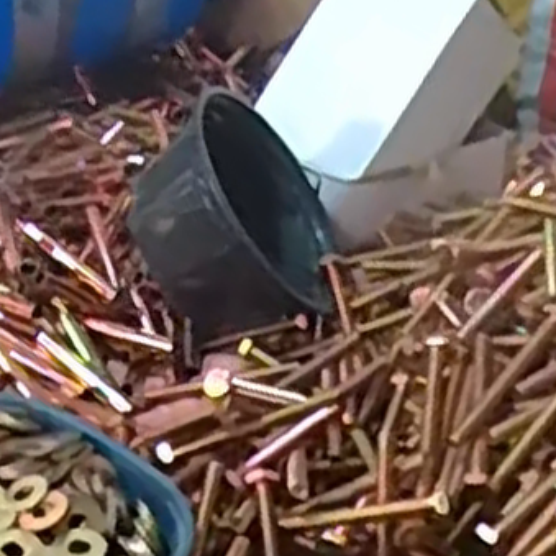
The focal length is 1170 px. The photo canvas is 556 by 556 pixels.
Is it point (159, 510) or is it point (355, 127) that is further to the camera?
point (355, 127)

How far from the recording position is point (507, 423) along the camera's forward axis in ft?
2.02

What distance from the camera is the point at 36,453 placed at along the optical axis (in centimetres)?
58.2

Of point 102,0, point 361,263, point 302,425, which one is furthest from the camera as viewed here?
point 102,0

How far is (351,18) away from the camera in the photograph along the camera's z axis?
910 mm

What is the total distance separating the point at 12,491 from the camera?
553 millimetres

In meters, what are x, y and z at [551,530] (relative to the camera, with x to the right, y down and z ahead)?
(0.129, 0.120, 0.571)

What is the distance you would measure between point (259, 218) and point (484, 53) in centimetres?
21.4

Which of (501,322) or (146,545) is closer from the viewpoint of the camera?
(146,545)

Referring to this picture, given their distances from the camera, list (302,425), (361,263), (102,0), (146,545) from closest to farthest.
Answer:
(146,545) < (302,425) < (361,263) < (102,0)

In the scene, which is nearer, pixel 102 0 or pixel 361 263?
pixel 361 263

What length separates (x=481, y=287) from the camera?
70.5cm

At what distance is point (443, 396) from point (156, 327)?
0.21 meters

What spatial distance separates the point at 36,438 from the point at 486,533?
23.0cm

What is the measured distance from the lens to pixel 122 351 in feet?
2.55

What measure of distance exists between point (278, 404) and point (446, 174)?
0.922 ft

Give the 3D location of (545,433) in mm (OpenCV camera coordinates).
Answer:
(135, 80, 615)

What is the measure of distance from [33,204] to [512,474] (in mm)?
400

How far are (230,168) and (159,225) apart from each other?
8.6cm

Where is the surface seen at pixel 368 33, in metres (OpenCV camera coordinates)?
(0.067, -0.184, 0.902)

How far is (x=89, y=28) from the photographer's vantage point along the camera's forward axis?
96.8cm

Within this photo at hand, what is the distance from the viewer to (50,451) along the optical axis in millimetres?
584

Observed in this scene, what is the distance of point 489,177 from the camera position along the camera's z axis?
92.4 cm
